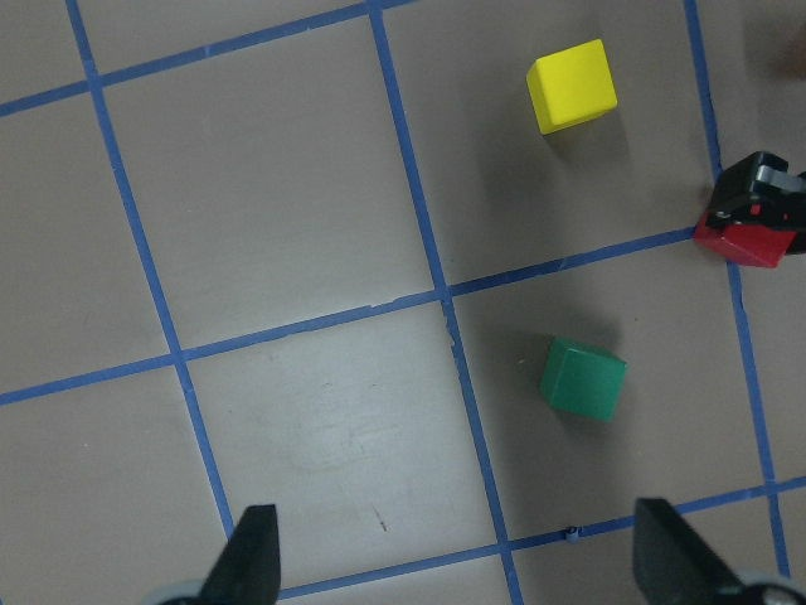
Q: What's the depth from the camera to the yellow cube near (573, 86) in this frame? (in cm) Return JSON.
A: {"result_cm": 42.2}
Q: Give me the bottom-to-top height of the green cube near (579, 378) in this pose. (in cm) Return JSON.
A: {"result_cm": 4.6}
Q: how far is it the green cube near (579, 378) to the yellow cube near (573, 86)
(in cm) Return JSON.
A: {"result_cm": 22.1}
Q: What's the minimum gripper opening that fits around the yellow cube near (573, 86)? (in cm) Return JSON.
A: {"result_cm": 6.0}
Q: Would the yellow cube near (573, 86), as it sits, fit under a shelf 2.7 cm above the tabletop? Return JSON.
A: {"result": false}
